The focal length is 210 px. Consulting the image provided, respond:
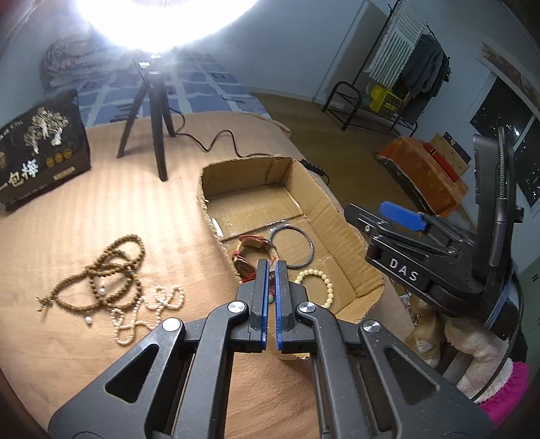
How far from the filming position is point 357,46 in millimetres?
1447

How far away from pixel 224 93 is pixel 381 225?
2.281 feet

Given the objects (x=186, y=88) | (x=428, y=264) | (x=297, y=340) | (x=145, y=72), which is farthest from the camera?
(x=186, y=88)

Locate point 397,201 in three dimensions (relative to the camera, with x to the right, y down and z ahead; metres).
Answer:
(0.835, -0.075, 1.192)

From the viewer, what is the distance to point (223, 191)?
0.320 meters

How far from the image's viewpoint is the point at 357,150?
1.463m

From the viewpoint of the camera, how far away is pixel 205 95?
58.3 cm

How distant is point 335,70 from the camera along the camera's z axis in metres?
1.662

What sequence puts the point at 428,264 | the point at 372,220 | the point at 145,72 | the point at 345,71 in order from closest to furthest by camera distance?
the point at 428,264
the point at 372,220
the point at 145,72
the point at 345,71

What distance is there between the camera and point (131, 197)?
271 millimetres

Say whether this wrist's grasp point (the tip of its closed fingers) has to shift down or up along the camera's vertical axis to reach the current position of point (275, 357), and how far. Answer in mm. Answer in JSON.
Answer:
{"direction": "down", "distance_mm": 135}

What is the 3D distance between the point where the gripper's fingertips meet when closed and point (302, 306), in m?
0.057

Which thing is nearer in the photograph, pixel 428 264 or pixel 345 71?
pixel 428 264

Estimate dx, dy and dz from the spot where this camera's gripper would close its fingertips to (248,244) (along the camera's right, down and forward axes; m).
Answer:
(-0.029, 0.007, 0.144)

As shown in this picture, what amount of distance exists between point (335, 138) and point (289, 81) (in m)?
0.745

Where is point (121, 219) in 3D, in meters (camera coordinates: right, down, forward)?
(-0.214, 0.009, 0.243)

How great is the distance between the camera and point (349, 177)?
1.163 m

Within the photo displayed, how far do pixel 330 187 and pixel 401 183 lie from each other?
77.2 cm

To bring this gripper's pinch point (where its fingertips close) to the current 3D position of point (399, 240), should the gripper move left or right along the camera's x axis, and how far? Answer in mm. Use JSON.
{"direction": "right", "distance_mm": 86}

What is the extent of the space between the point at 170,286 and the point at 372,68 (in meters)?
1.961

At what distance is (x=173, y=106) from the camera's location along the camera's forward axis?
1.593 feet

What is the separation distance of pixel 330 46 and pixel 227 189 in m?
1.954

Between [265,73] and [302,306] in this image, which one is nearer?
[302,306]

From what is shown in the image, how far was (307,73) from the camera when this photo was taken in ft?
5.274

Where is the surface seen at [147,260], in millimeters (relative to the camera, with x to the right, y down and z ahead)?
(-154, 60, 225)

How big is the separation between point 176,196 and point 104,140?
24.3 centimetres

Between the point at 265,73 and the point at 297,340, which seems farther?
the point at 265,73
